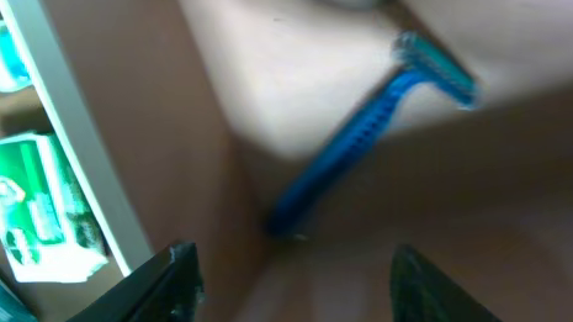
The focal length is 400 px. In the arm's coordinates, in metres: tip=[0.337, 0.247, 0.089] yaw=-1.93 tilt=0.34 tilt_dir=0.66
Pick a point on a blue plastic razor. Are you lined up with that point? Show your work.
Blue plastic razor: pixel (349, 149)
Spot straight below the gripper: (350, 157)
Offset right in the picture: about -0.001 m
Offset up in the picture: about 0.004 m
Picture right, in the arm's axes = (cos(yaw), sin(yaw)) = (cos(-1.93), sin(-1.93)) = (-0.352, -0.936)
Picture up, in the arm's axes = (-sin(yaw), cos(yaw)) = (0.936, -0.352)
Move = offset right * picture right + offset up * picture up = -0.001 * (-0.352, -0.936) + 0.004 * (0.936, -0.352) = (0.004, 0.000) m
New position = tip + move = (0.337, 0.247) + (0.004, 0.000) = (0.341, 0.247) m
Distance to move = sqrt(0.004^2 + 0.000^2) = 0.004 m
Lined up (within 0.02 m)? 0.004 < 0.02, so yes
